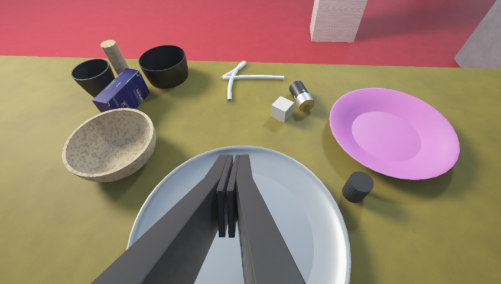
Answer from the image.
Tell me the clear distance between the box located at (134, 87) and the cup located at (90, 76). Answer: 0.029 m
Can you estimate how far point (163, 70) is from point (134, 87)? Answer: 0.057 m
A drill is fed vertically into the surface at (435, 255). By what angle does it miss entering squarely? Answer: 0 degrees
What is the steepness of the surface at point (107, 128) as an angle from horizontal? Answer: 60 degrees
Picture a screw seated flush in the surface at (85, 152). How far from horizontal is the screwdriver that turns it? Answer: 36 degrees
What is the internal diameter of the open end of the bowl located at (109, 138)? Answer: 0.108 m
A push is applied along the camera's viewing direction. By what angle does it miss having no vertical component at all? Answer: 52 degrees
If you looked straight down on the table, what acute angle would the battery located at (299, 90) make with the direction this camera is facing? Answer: 11 degrees
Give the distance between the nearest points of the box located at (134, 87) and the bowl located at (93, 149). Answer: 0.006 m
